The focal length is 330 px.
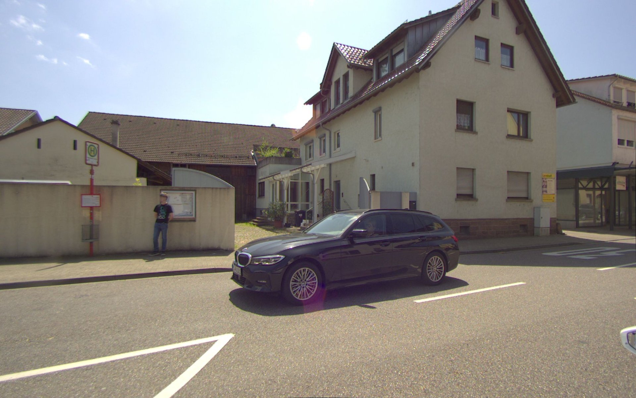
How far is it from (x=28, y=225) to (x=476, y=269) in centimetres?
1152

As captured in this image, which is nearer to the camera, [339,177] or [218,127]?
[339,177]

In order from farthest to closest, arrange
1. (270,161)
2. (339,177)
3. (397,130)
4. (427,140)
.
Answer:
(270,161), (339,177), (397,130), (427,140)

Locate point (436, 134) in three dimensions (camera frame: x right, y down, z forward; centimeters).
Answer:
(499, -277, 1400)

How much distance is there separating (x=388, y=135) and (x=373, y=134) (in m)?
1.30

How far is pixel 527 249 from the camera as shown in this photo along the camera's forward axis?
11.7 m

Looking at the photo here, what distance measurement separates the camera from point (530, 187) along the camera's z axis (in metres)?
16.4

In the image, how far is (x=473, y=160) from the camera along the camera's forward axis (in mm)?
14810

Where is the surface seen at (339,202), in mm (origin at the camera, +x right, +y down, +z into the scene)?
(1133, 48, 19834)

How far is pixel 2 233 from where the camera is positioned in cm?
844

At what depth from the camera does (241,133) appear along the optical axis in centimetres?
3342

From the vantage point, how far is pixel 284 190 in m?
21.5

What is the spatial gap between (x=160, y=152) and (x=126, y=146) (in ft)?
9.08

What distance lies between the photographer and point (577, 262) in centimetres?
855

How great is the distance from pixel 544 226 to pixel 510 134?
4.77 metres

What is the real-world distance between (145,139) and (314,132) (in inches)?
615

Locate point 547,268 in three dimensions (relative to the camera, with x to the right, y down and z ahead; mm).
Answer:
(5417, 1543, 7794)

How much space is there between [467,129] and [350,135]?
20.1 feet

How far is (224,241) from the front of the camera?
10.5m

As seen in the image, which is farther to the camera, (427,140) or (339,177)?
(339,177)

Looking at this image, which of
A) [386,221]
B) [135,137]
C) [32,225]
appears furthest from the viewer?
[135,137]

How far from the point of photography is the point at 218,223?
34.4 ft

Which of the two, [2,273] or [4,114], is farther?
[4,114]
